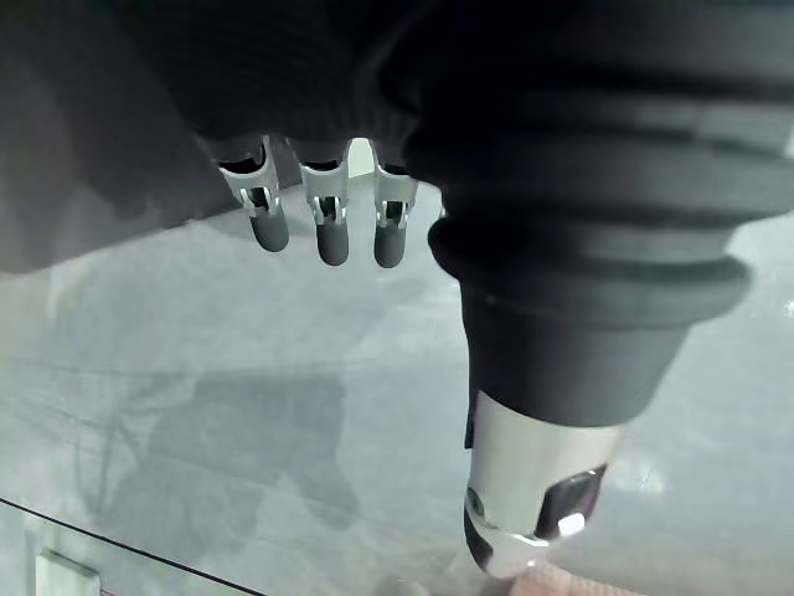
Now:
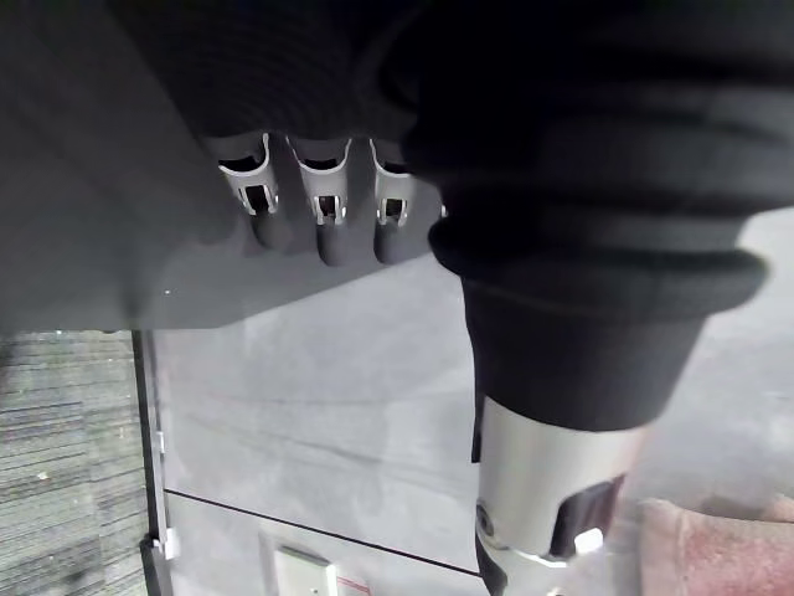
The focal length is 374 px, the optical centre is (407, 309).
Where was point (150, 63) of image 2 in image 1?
on the gripper
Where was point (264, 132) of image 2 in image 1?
on the gripper
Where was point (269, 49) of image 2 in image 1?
on the gripper
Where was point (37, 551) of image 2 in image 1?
out of view
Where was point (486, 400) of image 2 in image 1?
on the gripper
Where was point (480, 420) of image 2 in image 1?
on the gripper
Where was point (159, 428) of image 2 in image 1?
out of view
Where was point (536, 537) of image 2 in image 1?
on the gripper
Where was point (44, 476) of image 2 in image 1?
out of view
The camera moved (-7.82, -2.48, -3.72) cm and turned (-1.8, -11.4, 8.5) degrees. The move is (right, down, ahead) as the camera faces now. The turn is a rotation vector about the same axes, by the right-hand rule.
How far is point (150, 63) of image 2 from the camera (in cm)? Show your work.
Match in image 1: it moves with the camera, so can't triangulate
Depth by eye ≈ 6.6 cm
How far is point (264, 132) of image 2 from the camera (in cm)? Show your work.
Match in image 1: it moves with the camera, so can't triangulate
Depth by eye ≈ 9.0 cm
